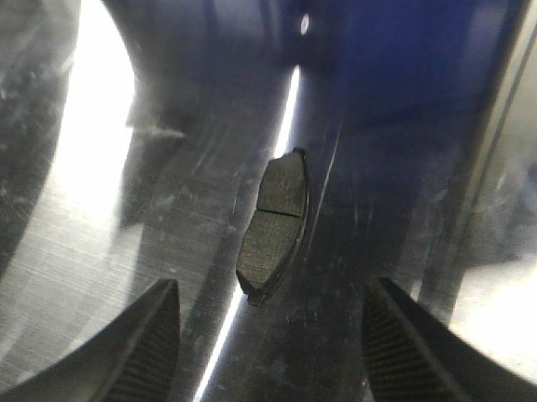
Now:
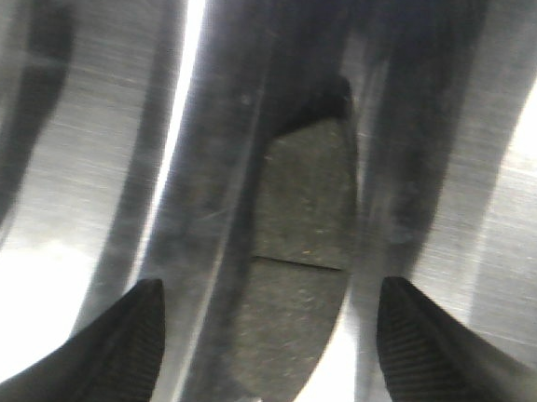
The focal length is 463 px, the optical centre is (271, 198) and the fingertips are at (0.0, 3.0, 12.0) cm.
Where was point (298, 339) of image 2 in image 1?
[272, 247]
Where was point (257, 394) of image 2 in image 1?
[247, 278]
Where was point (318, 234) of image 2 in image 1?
[286, 198]
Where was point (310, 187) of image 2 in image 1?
[285, 178]
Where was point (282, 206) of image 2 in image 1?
[271, 185]
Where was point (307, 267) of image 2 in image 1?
[280, 213]
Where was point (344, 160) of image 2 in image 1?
[300, 167]
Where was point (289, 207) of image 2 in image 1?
[274, 186]
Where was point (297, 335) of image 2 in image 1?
[272, 245]
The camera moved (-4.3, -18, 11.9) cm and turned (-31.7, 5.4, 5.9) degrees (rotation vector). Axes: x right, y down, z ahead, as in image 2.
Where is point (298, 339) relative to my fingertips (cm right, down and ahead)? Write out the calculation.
Match in image 1: (272, 247)
Lens distortion: small
Without the rotation = (272, 247) rotated by (31.7, -5.4, -5.9) degrees = (216, -22)
Parallax in y = -22 - 339 = -361 px
Pixels from centre = -22 - 198 = -220 px
Depth = (focal length * move down - pixels from centre * move ahead) / parallax = (463 * (-18) - (-220) * 11.9) / (-361) = (-8334 - (-2618)) / (-361) = -5716 / (-361) = 15.8 cm
Right of the camera = (x - centre x) * depth / focal length = (298 - 271) * 15.8 / 463 = 0.9 cm
Down from the camera = (y - centre y) * depth / focal length = (339 - 198) * 15.8 / 463 = 4.8 cm
From the fingertips = (right, down, depth) - fingertips = (0.9, 4.8, 15.8) - (0.0, 3.0, 12.0) = (0.9, 1.8, 3.8) cm
Is that point where the fingertips would close? no
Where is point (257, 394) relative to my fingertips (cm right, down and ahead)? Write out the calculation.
Match in image 1: (247, 278)
Lens distortion: small
Without the rotation = (247, 278) rotated by (31.7, -5.4, -5.9) degrees = (194, 16)
Parallax in y = 16 - 394 = -378 px
Pixels from centre = 16 - 198 = -182 px
Depth = (focal length * move down - pixels from centre * move ahead) / parallax = (463 * (-18) - (-182) * 11.9) / (-378) = (-8334 - (-2165.8)) / (-378) = -6168.2 / (-378) = 16.3 cm
Right of the camera = (x - centre x) * depth / focal length = (257 - 271) * 16.3 / 463 = -0.5 cm
Down from the camera = (y - centre y) * depth / focal length = (394 - 198) * 16.3 / 463 = 6.9 cm
From the fingertips = (right, down, depth) - fingertips = (-0.5, 6.9, 16.3) - (0.0, 3.0, 12.0) = (-0.5, 3.9, 4.3) cm
Is that point where the fingertips would close? no
